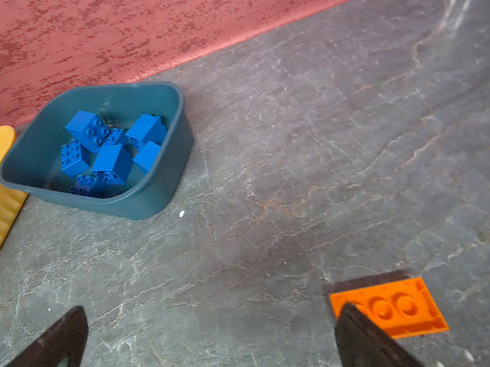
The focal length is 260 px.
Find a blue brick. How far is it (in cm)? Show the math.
Position in the image: (145, 156)
Edge pixels: (139, 166), (157, 144)
Span in pixels = √((157 − 139)² + (166 − 144)²) = 28 px
True span ≈ 3.2 cm
Depth = focal length × true span ÷ span in pixels = 260 × 3.2 ÷ 28 = 29.7 cm
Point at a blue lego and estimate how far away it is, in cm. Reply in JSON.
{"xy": [113, 162], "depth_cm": 31.8}
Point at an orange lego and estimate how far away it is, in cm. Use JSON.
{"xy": [398, 304], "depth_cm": 18.0}
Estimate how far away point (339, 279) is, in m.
0.210
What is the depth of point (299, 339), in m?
0.197
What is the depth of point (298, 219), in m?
0.246
